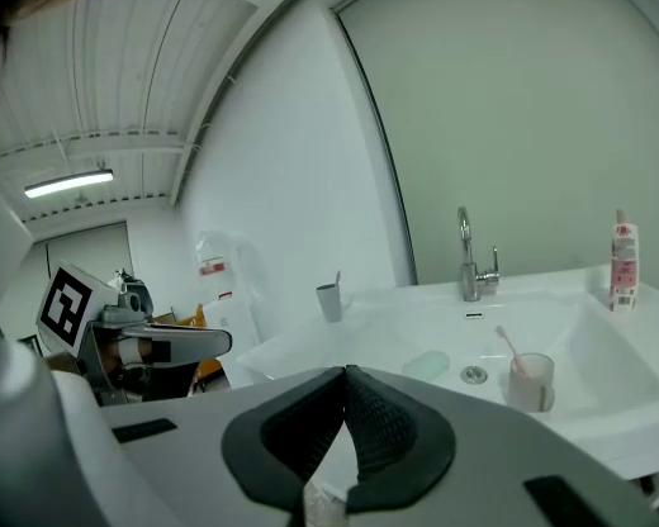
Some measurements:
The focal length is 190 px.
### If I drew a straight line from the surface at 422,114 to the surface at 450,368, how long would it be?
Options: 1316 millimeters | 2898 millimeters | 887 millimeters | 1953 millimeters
887 millimeters

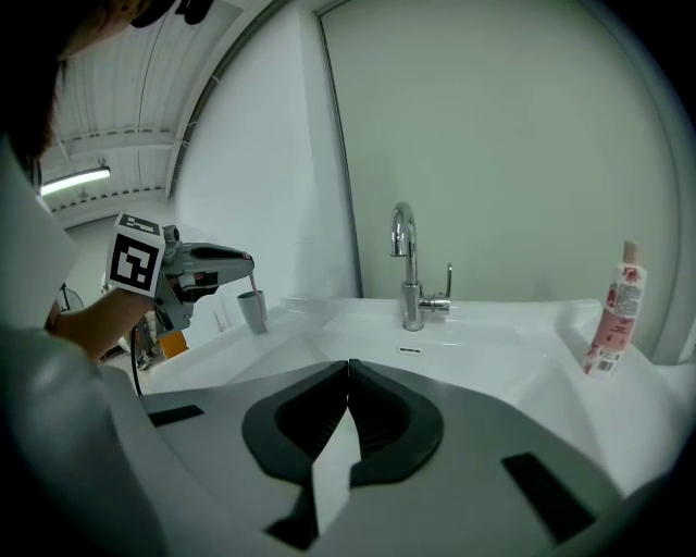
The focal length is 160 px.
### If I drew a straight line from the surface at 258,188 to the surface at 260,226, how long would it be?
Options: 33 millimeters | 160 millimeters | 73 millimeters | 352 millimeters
160 millimeters

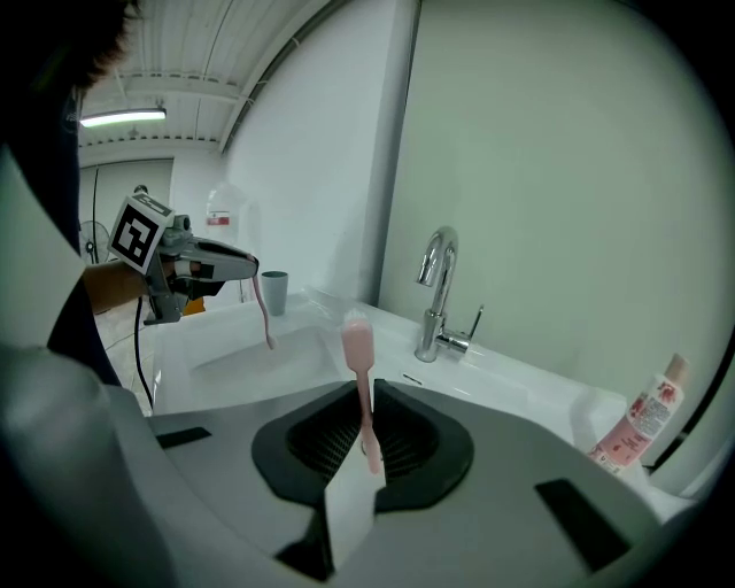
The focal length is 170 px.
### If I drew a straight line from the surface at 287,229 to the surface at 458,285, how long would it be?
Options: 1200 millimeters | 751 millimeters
751 millimeters

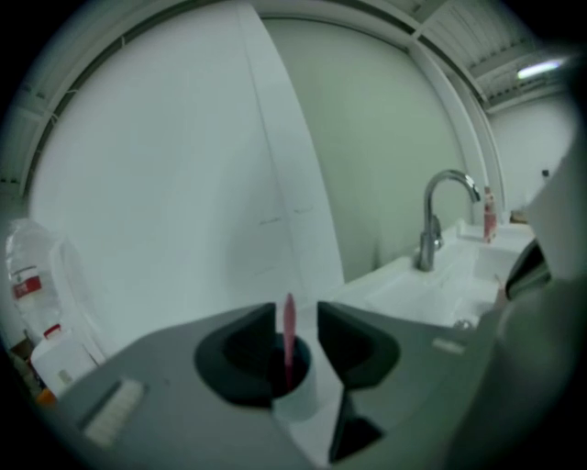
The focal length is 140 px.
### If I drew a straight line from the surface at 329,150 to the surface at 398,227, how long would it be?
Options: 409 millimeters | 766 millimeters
409 millimeters

